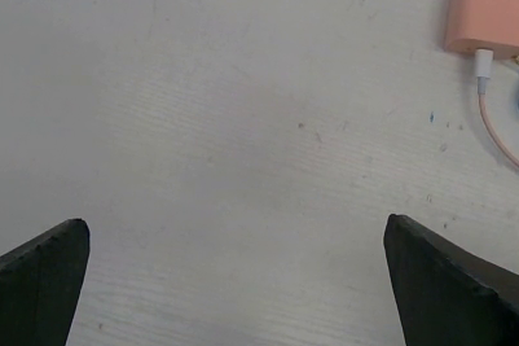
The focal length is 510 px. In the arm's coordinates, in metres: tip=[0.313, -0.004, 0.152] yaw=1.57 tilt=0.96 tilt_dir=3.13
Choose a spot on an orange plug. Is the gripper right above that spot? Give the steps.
Orange plug: pixel (488, 13)
Spot straight below the gripper: (243, 213)
Offset right in the picture ≈ 0.135 m
Offset up in the picture ≈ 0.111 m
Picture right, in the arm's axes = (cos(yaw), sin(yaw)) = (cos(1.57), sin(1.57)) = (0.001, 1.000)
Picture up, in the arm's axes = (-sin(yaw), cos(yaw)) = (-1.000, 0.001)
Move = offset right × picture right + offset up × picture up = 0.135 × (0.001, 1.000) + 0.111 × (-1.000, 0.001) = (-0.111, 0.135) m
Goal = tip + move = (0.313, -0.004) + (-0.111, 0.135) = (0.202, 0.131) m
Distance to move = √((-0.111)² + 0.135²) = 0.175 m
Lined up (within 0.02 m)? 0.175 ≥ 0.02, so no
